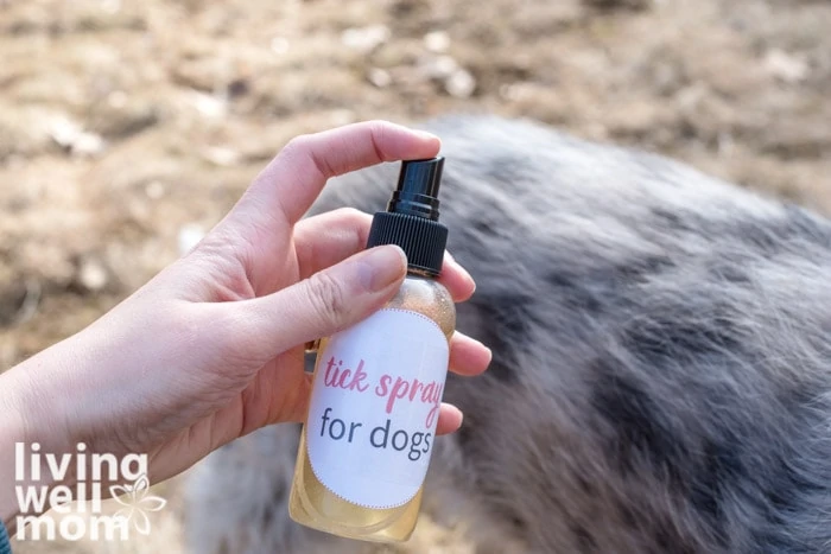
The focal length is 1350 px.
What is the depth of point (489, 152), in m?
0.650
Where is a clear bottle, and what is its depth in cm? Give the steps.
Location: (381, 386)
Edges: (346, 535), (435, 158)
Size in pixels = √((435 − 346)² + (535 − 158)²) = 387 px
Real size ≈ 13.3 cm
Distance from the camera = focal length × real size / size in pixels = 1350 × 13.3 / 387 = 46.4 cm
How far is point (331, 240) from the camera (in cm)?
55.3
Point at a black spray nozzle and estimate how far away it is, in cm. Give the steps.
Location: (414, 216)
Edges: (412, 268), (417, 160)
Size in pixels = √((417 − 412)² + (268 − 160)²) = 108 px
Real size ≈ 3.8 cm
Distance from the camera = focal length × real size / size in pixels = 1350 × 3.8 / 108 = 47.5 cm
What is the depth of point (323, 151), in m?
0.518
